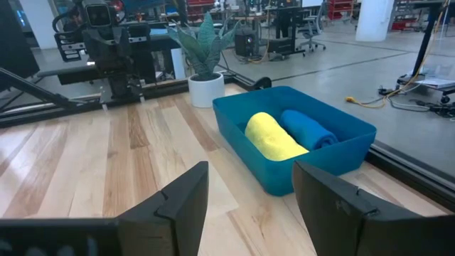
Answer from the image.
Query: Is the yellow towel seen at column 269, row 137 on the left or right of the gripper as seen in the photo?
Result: right
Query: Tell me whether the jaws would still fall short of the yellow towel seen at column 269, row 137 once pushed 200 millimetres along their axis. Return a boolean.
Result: true
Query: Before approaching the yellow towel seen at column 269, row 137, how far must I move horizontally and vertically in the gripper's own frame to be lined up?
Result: right 58 millimetres; down 91 millimetres
